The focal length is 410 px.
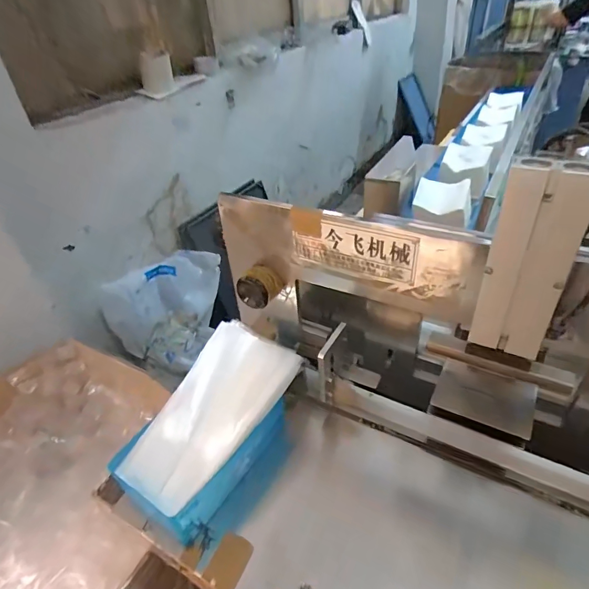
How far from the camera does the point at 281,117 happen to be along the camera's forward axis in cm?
211.7

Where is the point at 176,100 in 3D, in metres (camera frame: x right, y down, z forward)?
(-0.428, -0.707, 1.485)

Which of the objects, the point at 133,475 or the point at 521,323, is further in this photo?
the point at 133,475

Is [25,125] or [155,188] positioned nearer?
[25,125]

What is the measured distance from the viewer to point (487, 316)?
39.1 cm

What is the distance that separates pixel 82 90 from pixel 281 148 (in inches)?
43.96

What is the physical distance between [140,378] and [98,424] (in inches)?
6.41

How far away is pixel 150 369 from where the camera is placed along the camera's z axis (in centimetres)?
137.1

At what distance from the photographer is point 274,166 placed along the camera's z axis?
215.1cm

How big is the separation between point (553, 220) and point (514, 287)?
68mm

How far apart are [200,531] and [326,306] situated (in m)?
0.457

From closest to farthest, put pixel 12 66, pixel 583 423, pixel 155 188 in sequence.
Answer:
1. pixel 583 423
2. pixel 12 66
3. pixel 155 188

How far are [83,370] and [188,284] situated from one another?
64.5 centimetres

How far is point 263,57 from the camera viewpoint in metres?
1.820

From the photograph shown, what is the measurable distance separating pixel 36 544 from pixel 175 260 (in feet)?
2.995

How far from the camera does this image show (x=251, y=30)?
5.824ft

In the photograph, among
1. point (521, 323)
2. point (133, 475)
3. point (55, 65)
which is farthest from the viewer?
point (55, 65)

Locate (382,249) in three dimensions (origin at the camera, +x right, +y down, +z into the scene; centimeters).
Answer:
(9.4, -4.8, 43.6)

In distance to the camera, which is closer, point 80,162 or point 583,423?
point 583,423

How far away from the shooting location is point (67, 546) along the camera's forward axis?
67.3 cm

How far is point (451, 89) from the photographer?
8.074 feet

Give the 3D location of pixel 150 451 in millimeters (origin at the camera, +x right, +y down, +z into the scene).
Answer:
(-172, 188, 489)

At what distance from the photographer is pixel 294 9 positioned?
209.6 centimetres
